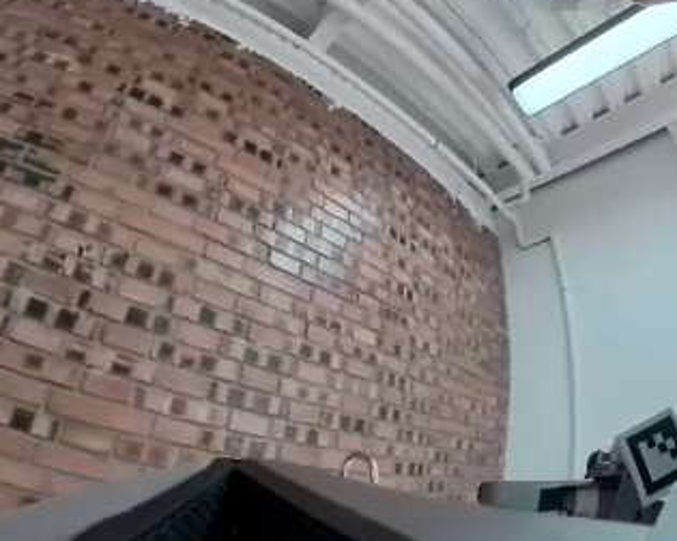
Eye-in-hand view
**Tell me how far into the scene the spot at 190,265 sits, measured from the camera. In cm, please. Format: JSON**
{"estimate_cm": 77.5}

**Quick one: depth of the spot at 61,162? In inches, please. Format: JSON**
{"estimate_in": 23.9}

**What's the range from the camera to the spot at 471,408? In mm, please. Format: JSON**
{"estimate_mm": 1531}

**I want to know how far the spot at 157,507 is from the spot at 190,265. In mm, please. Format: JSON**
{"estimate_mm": 795}

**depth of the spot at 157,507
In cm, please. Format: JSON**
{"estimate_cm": 5.7}

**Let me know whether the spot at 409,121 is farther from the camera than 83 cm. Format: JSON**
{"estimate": true}

